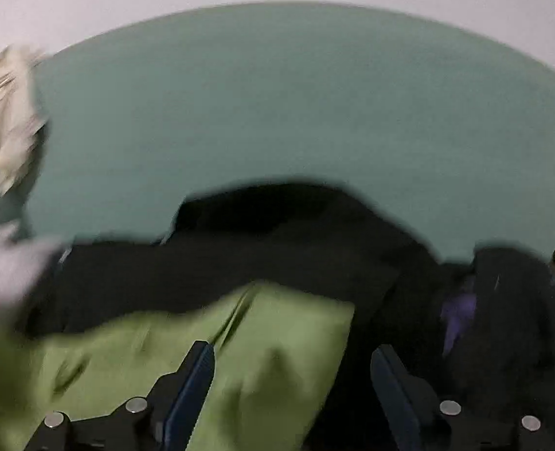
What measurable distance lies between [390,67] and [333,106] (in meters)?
0.08

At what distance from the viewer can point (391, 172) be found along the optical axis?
32.3 cm

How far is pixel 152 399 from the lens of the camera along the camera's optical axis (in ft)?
0.23

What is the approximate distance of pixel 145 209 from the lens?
38.7 centimetres

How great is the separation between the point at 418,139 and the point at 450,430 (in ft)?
1.02

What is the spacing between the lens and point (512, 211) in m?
0.31

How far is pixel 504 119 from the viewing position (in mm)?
270

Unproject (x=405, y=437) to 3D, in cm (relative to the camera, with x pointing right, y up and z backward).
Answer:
(3.7, -5.9, -6.4)

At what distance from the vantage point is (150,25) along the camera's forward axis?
0.28 m

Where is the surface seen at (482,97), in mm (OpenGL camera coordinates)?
(232, 158, -268)

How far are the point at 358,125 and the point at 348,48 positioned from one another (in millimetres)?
88

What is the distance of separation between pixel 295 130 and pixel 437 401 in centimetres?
29.9

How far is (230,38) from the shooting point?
0.29m

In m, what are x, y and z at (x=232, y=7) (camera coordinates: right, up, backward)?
(-0.052, 0.246, -0.270)

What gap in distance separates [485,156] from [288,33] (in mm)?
264

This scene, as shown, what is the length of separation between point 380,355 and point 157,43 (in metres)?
0.38

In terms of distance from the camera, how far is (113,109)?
33.2 centimetres

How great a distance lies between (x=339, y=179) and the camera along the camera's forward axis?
0.34 m
